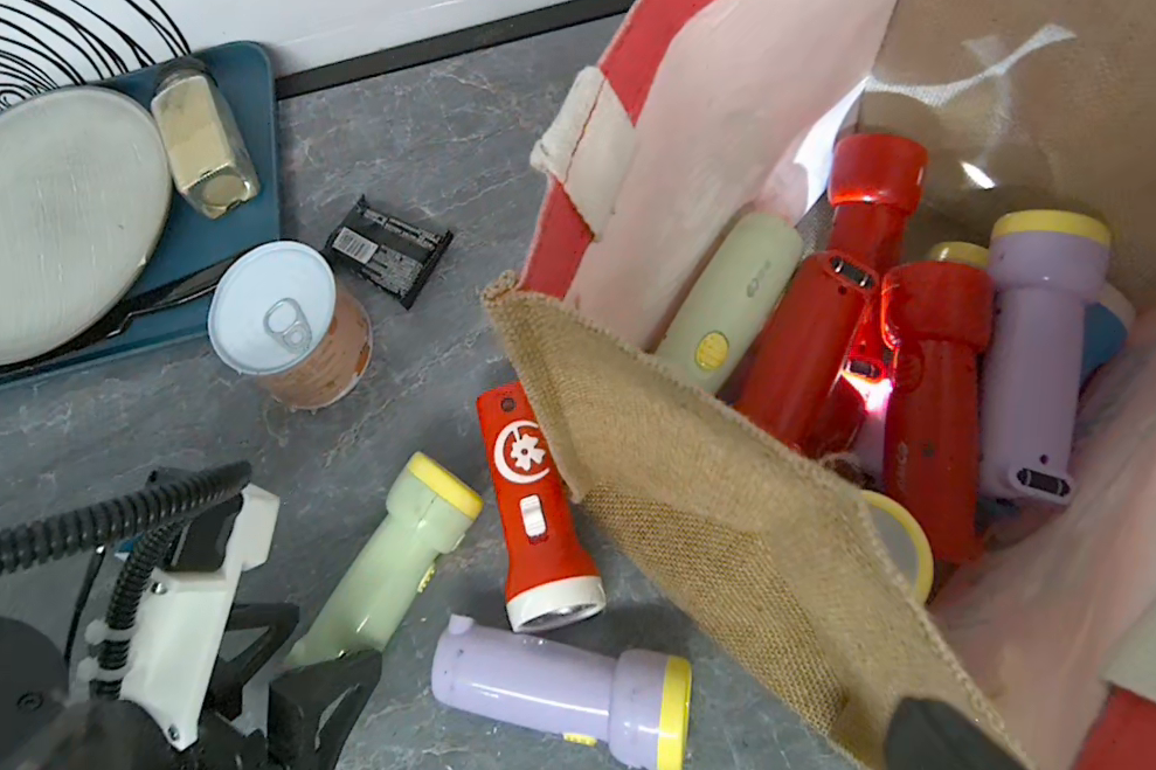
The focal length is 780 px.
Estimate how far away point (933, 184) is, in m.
0.418
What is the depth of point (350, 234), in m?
0.501
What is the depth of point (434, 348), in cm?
47.6
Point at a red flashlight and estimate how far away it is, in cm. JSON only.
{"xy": [796, 363], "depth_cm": 35.7}
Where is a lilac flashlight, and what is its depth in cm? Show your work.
Location: (524, 680)
Opposite edges: (435, 659), (686, 719)
Span in pixels = sqrt((686 - 435)^2 + (719 - 659)^2) = 258 px
Real span ≈ 11.8 cm
Distance = focal length * real span / span in pixels = 780 * 11.8 / 258 = 35.7 cm
